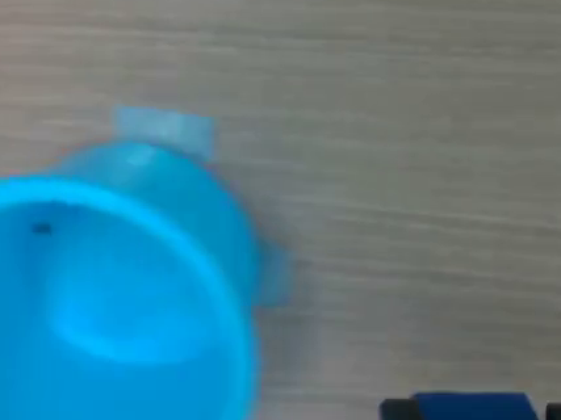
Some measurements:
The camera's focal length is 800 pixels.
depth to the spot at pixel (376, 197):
0.276 metres
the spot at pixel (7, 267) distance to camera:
0.274 metres
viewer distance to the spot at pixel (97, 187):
0.208 metres
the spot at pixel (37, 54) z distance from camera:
0.271 metres
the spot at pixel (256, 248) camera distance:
0.283 metres
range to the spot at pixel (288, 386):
0.304 metres
